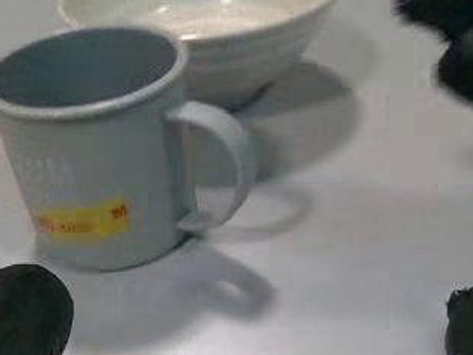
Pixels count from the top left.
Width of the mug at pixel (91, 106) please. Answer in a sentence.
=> The true width of the mug at pixel (91, 106) is 0.079m.
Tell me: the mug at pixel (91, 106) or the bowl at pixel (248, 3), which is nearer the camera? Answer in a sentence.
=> In the comparison between the mug at pixel (91, 106) and the bowl at pixel (248, 3), the closer to the camera is the mug.
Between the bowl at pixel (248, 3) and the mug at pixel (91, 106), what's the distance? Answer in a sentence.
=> From the bowl at pixel (248, 3) to the mug at pixel (91, 106) it is 0.216m.
